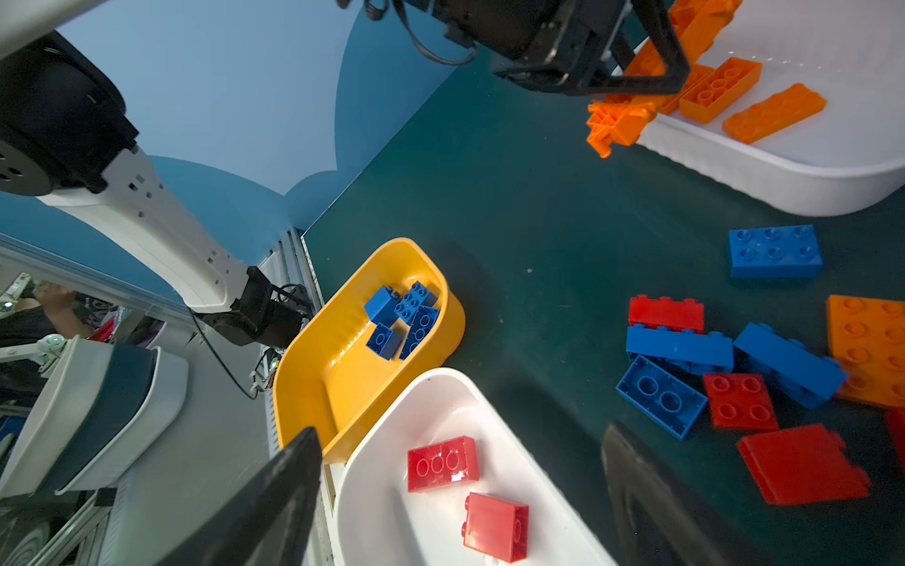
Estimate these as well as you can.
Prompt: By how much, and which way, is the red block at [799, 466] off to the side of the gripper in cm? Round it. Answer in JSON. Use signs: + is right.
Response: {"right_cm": 19}

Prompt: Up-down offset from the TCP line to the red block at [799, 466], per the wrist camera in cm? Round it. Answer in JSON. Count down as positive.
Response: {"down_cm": 9}

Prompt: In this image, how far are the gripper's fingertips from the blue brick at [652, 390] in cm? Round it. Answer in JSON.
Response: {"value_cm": 22}

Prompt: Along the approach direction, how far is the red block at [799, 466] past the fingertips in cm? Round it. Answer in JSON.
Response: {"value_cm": 4}

